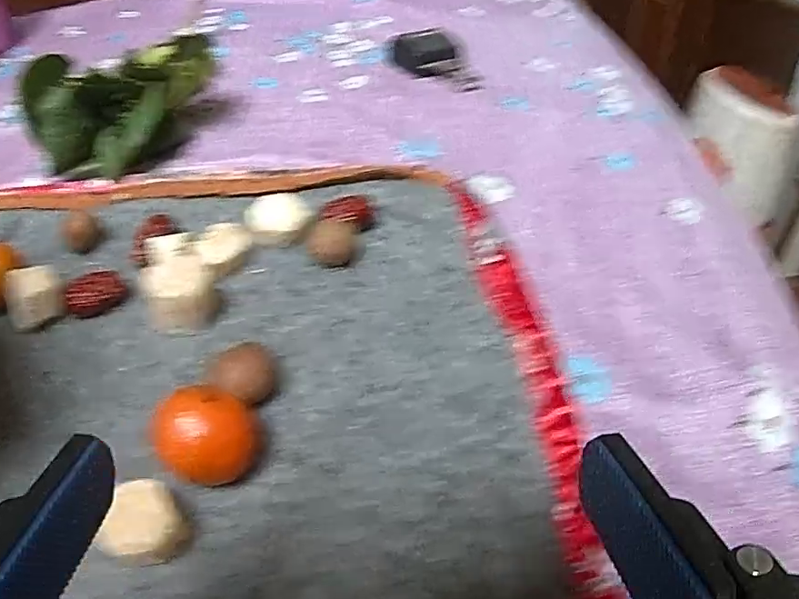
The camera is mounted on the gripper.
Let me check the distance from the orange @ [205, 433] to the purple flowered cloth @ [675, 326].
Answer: 20.0 centimeters.
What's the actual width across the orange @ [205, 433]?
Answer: 3.6 centimeters.
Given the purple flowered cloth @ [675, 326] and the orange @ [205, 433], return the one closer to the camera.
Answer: The orange.
